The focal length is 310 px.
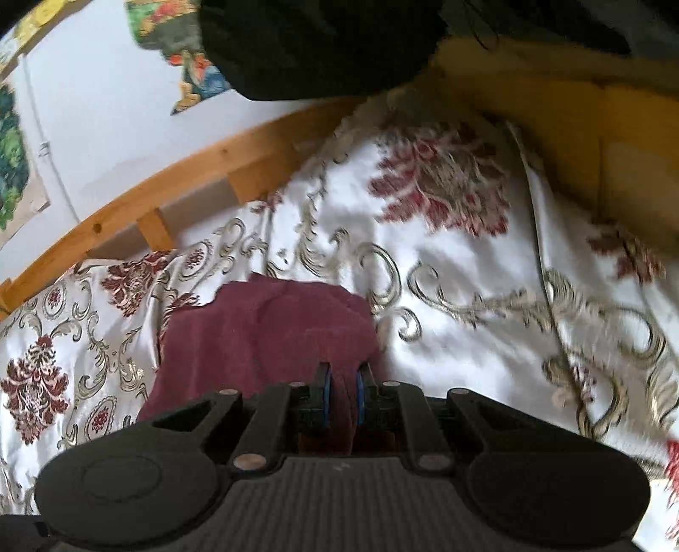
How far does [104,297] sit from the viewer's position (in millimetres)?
446

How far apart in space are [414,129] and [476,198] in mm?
113

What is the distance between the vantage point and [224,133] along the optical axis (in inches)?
19.03

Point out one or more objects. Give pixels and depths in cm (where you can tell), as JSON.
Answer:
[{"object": "garment", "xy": [255, 339]}, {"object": "bedcover", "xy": [467, 319], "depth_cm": 22.4}]

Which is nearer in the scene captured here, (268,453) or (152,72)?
(268,453)

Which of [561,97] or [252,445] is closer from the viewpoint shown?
[252,445]

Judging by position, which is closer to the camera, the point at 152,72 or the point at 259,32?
the point at 259,32

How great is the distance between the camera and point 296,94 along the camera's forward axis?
265 millimetres

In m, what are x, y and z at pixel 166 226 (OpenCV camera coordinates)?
(-0.315, -0.123, 0.494)

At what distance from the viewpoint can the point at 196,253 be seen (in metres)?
0.456

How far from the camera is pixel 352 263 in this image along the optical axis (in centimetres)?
29.9

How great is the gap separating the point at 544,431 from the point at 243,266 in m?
0.357

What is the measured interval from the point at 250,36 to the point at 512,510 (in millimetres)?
325

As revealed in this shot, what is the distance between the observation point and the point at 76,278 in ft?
1.448

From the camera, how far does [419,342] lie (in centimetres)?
22.6

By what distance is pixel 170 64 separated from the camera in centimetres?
38.9

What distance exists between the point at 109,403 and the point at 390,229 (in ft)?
1.328

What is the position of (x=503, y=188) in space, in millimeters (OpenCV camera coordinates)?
(159, -106, 270)
